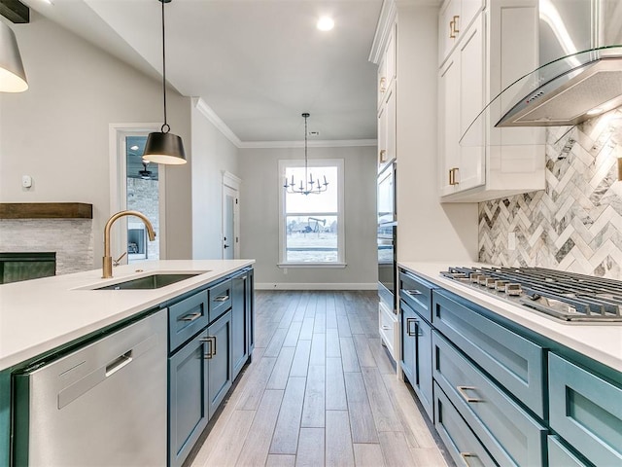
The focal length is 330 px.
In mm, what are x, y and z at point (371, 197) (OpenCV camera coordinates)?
(1159, -695, 6254)

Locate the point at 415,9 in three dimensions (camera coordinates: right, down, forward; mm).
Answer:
(791, -1695, 2480)

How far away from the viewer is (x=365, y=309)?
15.4 feet

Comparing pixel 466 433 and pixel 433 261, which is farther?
pixel 433 261

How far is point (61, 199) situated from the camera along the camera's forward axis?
4230 mm

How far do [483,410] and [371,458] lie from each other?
737 millimetres

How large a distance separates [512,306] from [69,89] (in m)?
5.33

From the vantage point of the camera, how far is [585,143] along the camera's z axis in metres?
1.55

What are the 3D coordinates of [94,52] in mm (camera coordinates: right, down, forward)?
(-2760, -2314, 4184)

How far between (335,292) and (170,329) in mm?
4874

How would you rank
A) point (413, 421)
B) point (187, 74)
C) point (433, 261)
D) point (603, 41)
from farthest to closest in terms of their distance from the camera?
1. point (187, 74)
2. point (433, 261)
3. point (413, 421)
4. point (603, 41)

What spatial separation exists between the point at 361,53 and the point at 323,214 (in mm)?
3460

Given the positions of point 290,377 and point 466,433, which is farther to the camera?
point 290,377

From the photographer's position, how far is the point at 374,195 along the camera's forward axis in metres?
6.25

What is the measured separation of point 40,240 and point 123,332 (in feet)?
14.0

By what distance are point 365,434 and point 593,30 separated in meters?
2.03

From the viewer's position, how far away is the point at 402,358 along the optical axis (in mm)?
2396

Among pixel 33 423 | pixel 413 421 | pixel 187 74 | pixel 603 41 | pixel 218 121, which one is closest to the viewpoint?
pixel 33 423

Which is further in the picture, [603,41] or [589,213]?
[589,213]

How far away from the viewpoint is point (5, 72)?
1.33 metres

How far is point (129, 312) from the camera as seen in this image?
1.06m

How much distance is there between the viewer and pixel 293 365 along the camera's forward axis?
2.78m

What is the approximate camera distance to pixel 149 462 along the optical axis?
1.18 metres
